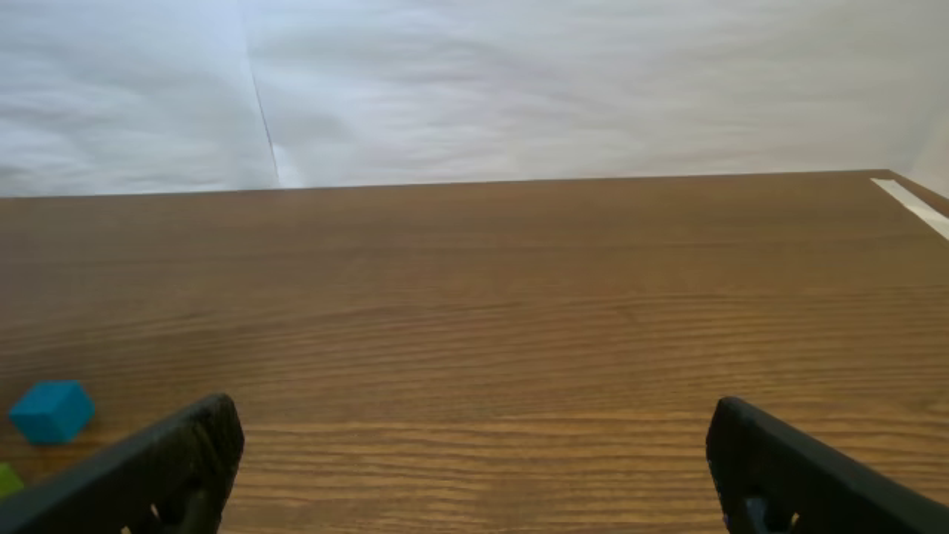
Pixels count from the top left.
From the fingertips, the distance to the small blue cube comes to 33.2 cm.
